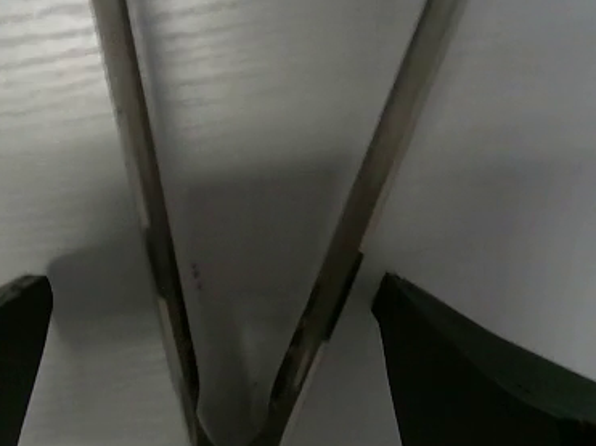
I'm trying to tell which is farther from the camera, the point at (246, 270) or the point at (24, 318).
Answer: the point at (246, 270)
